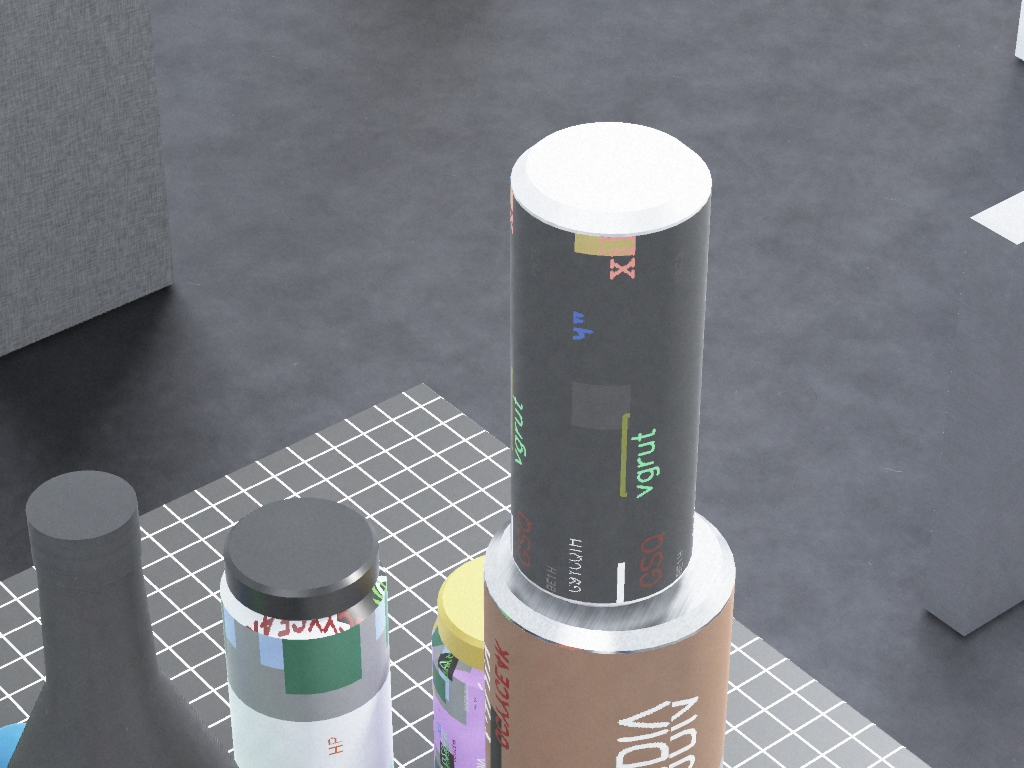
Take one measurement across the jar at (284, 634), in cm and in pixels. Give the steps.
True size ≈ 6.1 cm
Edges: (224, 637), (388, 630)
Size in pixels = √((388 − 224)² + (637 − 630)²) = 164 px
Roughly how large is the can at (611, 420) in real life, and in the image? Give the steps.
True size ≈ 13.9 cm
Edges: (611, 122), (611, 606)
Size in pixels = 606 − 122 = 484 px
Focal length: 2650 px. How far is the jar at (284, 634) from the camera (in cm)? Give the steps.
Depth = focal length × true size / size in pixels = 2650 × 6.1 / 164 = 98.6 cm
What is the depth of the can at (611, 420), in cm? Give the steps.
Depth = focal length × true size / size in pixels = 2650 × 13.9 / 484 = 76.1 cm
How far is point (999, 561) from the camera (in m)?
2.40
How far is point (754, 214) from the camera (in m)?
3.01
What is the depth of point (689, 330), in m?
0.71
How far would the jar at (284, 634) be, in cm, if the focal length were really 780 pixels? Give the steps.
Depth = focal length × true size / size in pixels = 780 × 6.1 / 164 = 29.0 cm
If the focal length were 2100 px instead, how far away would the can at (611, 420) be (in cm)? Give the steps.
Depth = focal length × true size / size in pixels = 2100 × 13.9 / 484 = 60.3 cm
